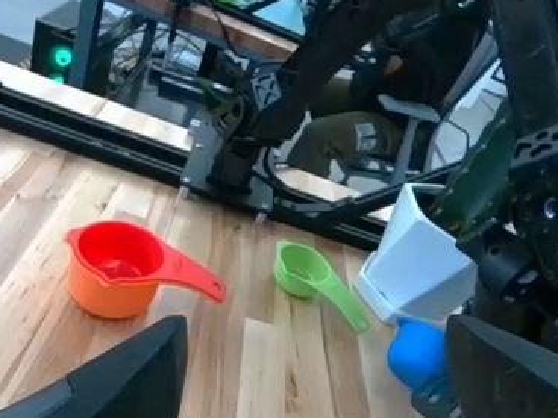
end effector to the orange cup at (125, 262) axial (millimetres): 341
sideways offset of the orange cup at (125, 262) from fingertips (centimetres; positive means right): -15.7
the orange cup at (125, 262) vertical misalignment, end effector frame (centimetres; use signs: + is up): -11.3
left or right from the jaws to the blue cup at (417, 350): right
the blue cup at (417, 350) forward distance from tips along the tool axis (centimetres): 32.5
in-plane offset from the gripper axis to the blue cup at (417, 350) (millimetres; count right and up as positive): [126, -199]
